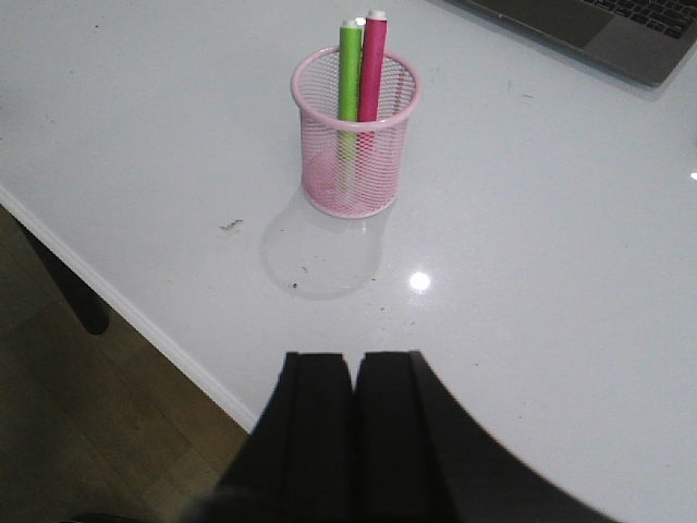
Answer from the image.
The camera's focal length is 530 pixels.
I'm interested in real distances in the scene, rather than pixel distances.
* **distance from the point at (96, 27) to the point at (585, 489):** 603 millimeters
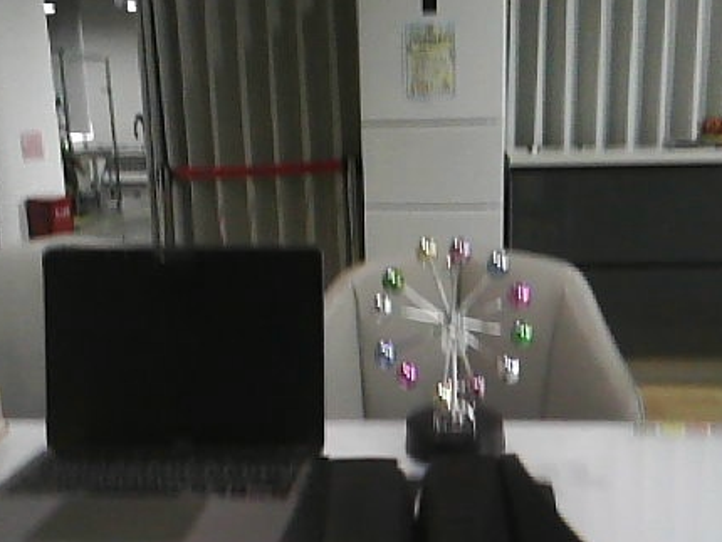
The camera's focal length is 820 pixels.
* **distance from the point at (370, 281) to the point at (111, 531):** 506 millimeters
